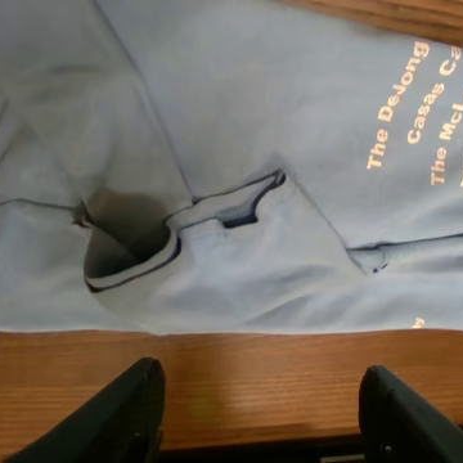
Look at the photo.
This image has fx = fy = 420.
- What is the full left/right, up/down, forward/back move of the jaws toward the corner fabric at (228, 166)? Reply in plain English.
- The end effector reaches the corner fabric with its fingertips after moving 20 mm to the left, 4 mm up and 150 mm forward.
